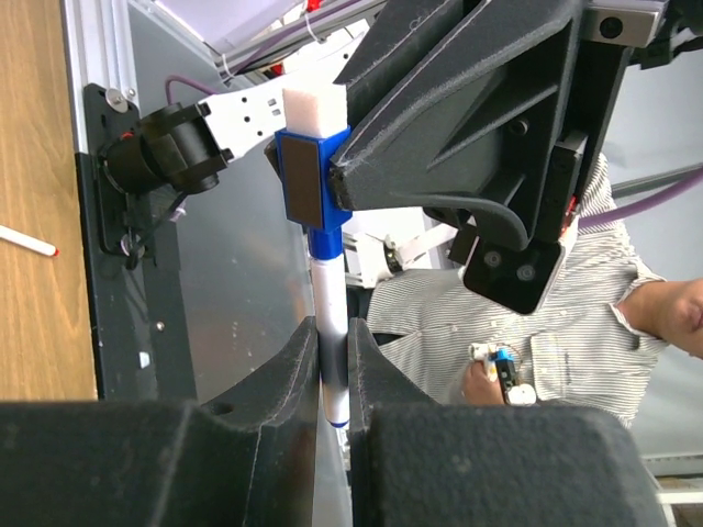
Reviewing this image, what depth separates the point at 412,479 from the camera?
0.030 m

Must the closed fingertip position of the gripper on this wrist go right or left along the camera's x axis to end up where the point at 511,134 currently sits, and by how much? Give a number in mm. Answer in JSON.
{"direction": "right", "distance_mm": 59}

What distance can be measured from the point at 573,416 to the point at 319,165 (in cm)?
7.2

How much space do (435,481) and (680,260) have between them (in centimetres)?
276.1

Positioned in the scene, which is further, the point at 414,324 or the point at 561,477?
the point at 414,324

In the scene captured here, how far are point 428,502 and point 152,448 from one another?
2.1 centimetres

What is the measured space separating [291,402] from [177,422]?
0.045 meters

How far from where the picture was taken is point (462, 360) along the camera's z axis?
1.006m

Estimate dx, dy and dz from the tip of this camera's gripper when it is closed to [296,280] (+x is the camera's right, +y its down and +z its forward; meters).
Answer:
(-0.110, 0.005, 0.707)

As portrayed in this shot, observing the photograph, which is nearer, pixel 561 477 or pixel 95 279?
pixel 561 477

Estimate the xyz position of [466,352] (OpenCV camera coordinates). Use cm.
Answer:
(26.2, 19.7, 100.5)

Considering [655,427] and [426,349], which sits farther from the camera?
[655,427]

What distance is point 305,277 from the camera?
35.56 inches

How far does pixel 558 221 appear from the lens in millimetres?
171

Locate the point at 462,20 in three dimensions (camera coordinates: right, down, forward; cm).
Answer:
(2.7, -6.3, 10.8)

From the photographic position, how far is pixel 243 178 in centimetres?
75.3

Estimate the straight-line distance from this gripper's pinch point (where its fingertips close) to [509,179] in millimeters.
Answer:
80

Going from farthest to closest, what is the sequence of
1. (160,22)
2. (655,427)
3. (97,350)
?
(655,427) → (160,22) → (97,350)

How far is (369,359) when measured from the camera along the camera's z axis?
0.100m

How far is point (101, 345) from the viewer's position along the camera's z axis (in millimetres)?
428

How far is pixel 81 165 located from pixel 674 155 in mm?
2782

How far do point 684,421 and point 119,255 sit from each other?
275.9cm

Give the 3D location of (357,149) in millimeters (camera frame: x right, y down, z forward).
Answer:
(1, -25, 91)

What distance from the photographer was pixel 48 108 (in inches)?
17.03

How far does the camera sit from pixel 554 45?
4.58 inches

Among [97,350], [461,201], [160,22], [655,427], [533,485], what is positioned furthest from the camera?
[655,427]

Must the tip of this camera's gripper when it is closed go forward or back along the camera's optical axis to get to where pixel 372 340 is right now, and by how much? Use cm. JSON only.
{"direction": "back", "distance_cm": 3.3}
